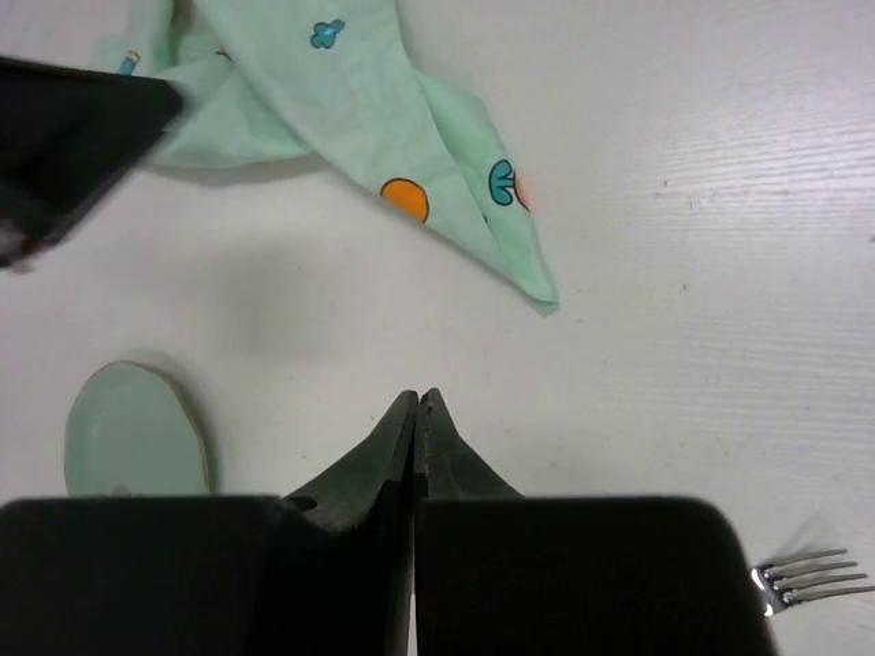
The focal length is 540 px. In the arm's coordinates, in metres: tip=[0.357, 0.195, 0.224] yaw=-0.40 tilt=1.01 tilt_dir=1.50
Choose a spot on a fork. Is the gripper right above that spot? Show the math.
Fork: pixel (788, 581)
Going straight down, the gripper lands at: (583, 377)
Error right in the image ≈ 0.102 m
Error up in the image ≈ -0.107 m
Image right, in the arm's axes = (cos(yaw), sin(yaw)) = (cos(-0.40), sin(-0.40)) = (0.921, -0.389)
Image up, in the arm's axes = (-sin(yaw), cos(yaw)) = (0.389, 0.921)
Move = error right * image right + error up * image up = 0.102 * (0.921, -0.389) + (-0.107) * (0.389, 0.921) = (0.052, -0.138) m
Goal = tip + move = (0.357, 0.195) + (0.052, -0.138) = (0.409, 0.057) m
Length of the move = sqrt(0.052^2 + (-0.138)^2) = 0.147 m
Lined up (within 0.02 m)? 0.147 >= 0.02, so no
